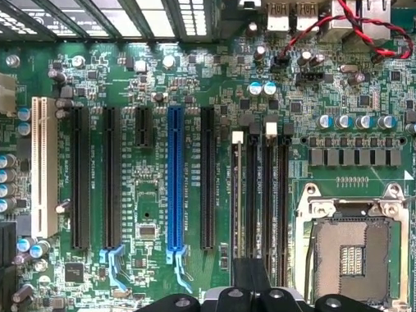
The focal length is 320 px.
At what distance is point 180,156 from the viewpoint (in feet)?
0.662

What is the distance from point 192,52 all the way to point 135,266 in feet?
0.472

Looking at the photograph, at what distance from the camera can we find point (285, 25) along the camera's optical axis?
7.53 inches

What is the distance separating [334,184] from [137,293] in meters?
0.148

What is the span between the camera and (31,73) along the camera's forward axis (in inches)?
8.34

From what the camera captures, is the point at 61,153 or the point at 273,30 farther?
the point at 61,153

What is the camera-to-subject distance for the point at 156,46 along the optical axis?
0.210 metres

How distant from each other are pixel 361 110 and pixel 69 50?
0.639ft

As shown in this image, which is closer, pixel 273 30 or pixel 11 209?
pixel 273 30

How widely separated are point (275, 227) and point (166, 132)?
94mm

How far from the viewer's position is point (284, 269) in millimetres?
210

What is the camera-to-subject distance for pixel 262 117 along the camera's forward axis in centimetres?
20.9

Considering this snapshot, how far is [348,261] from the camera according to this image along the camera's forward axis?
21.1 cm

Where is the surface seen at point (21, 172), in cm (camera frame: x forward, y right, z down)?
(21.3, -12.0, 1.0)

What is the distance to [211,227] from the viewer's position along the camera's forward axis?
210mm

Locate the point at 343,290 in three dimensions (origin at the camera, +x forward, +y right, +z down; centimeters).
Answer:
(21.0, 8.9, 8.9)
